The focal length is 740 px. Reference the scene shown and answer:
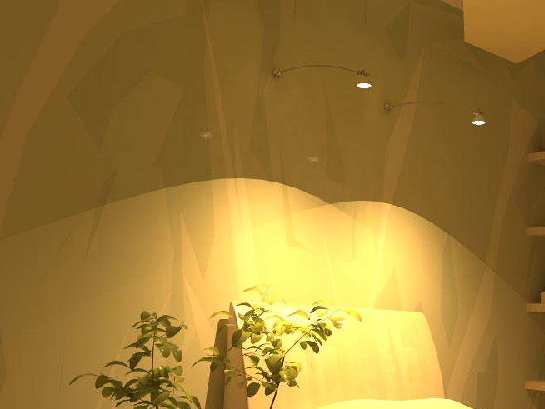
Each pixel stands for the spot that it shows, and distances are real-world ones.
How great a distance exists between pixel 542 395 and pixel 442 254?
3.51 ft

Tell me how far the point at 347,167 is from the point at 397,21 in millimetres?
773

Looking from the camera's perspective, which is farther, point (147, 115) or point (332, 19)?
point (332, 19)

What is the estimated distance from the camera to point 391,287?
3.21 m

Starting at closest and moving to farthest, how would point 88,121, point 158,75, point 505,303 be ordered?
point 88,121 < point 158,75 < point 505,303

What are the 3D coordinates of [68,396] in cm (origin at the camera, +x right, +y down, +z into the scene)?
(-64, 60, 232)

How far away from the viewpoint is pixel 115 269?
2.46 m

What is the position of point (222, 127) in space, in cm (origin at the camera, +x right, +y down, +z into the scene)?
(-18, -28, 276)

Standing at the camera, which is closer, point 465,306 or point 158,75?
point 158,75

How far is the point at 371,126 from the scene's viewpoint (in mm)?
3228

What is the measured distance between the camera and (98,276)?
7.94ft

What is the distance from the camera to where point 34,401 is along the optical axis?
7.41 feet

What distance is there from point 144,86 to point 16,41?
0.44m

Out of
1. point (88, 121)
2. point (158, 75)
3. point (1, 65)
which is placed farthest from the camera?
point (158, 75)

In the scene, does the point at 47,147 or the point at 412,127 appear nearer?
the point at 47,147

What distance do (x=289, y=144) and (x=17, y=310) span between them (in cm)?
122

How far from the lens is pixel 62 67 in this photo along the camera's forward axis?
2.42m

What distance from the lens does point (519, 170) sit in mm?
3864

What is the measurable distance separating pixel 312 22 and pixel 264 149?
61cm

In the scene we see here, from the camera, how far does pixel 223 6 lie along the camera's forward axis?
9.25 feet

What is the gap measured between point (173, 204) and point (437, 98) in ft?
5.04

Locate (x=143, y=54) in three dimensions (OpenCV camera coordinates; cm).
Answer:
(-44, -52, 260)

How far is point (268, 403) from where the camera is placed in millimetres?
2540
